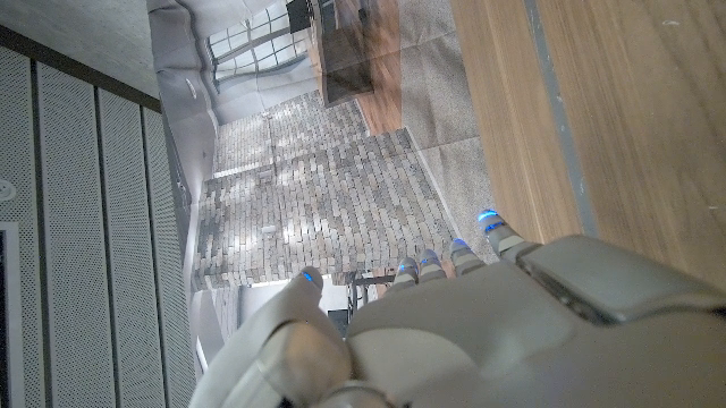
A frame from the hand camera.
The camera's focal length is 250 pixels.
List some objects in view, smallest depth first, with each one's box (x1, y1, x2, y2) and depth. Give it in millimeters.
1. gray perforated panel: [99, 91, 164, 407], 1190 mm
2. gray perforated panel: [144, 109, 195, 407], 1341 mm

